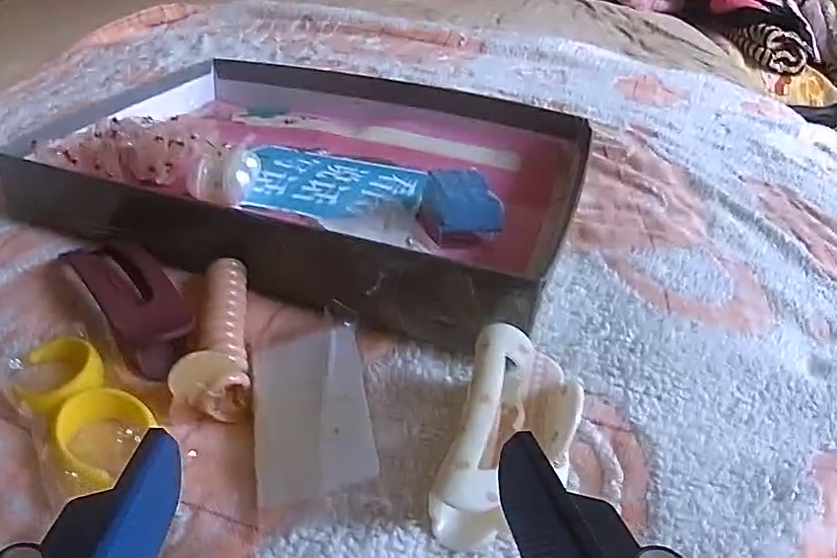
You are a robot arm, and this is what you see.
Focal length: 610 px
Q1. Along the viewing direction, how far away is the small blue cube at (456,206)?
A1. Somewhere near 11.0 inches.

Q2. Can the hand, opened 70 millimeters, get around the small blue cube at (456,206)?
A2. Yes.

